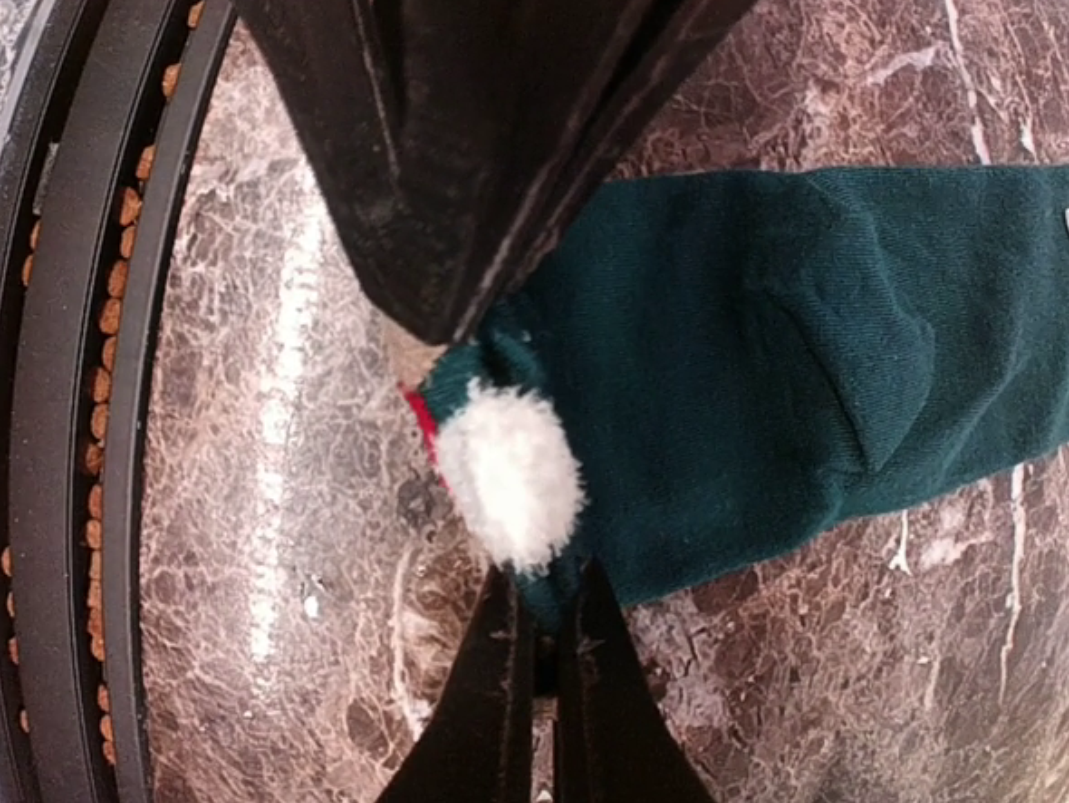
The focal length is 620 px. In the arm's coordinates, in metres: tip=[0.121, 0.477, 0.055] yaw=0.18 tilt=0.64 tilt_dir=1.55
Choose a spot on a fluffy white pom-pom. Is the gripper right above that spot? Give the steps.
Fluffy white pom-pom: at (510, 472)
Spot straight below the gripper: (515, 526)
Gap right in the picture ~ -0.006 m
Gap up in the picture ~ 0.018 m
Picture right, in the arm's axes = (cos(yaw), sin(yaw)) = (cos(0.18), sin(0.18)) = (0.984, 0.179)
Picture up, in the arm's axes = (-sin(yaw), cos(yaw)) = (-0.179, 0.984)
Move = gap right * picture right + gap up * picture up = -0.006 * (0.984, 0.179) + 0.018 * (-0.179, 0.984) = (-0.009, 0.017) m
Goal = tip + move = (0.121, 0.477) + (-0.009, 0.017) = (0.112, 0.494) m
Distance to move = sqrt((-0.009)**2 + 0.017**2) = 0.019 m
Lined up (within 0.02 m)? 0.019 < 0.02, so yes
